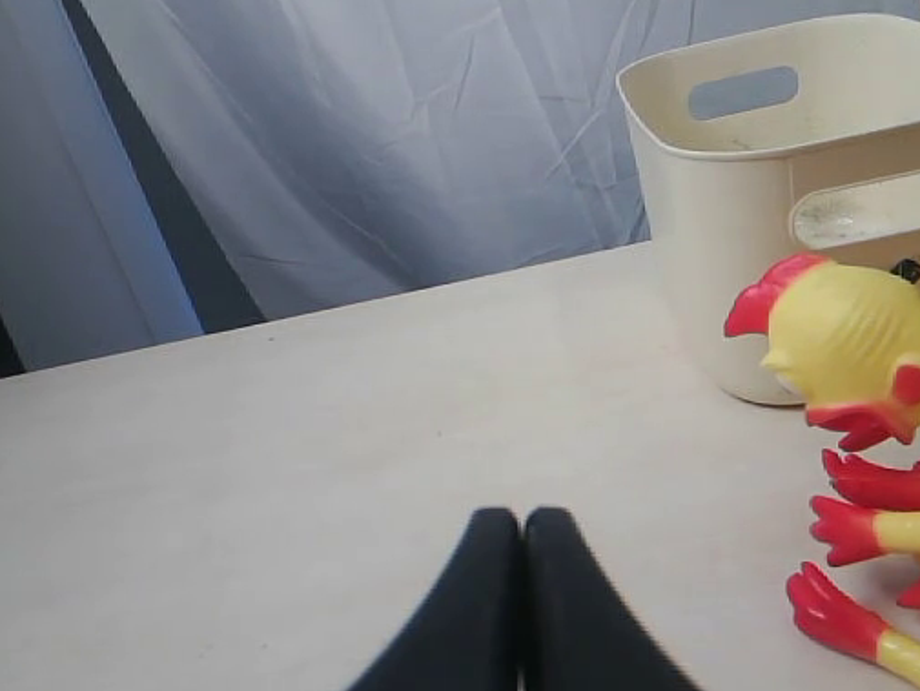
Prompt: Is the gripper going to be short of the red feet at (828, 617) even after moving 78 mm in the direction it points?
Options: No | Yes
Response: Yes

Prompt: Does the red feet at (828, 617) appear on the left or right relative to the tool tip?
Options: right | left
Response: right

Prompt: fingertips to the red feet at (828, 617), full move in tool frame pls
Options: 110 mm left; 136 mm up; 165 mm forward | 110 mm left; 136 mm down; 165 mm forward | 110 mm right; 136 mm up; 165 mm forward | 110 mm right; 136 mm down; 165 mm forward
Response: 110 mm right; 136 mm down; 165 mm forward

